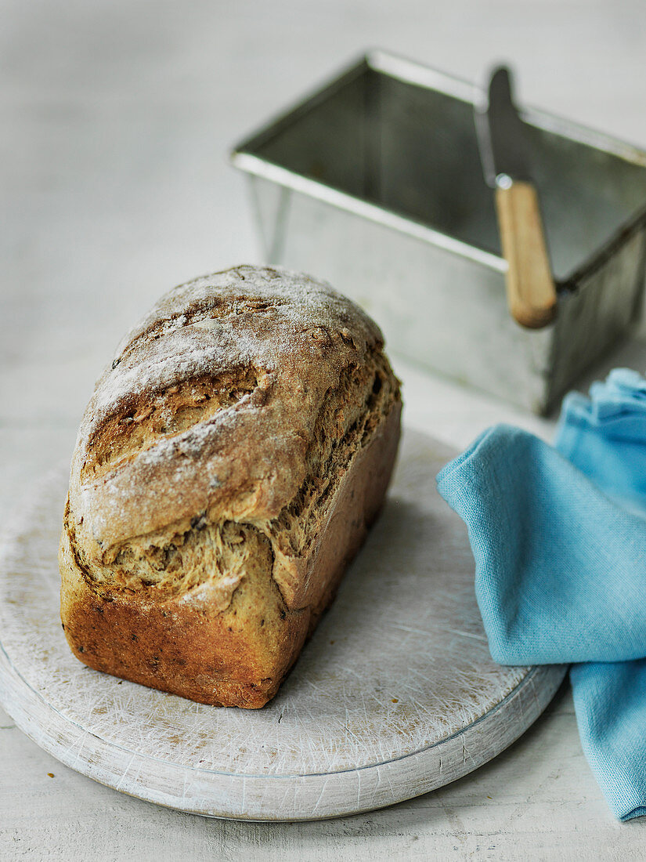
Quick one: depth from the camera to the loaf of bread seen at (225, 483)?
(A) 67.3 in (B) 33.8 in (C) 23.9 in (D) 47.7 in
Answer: (C) 23.9 in
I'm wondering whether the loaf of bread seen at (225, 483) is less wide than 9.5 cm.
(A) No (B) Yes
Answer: (A) No
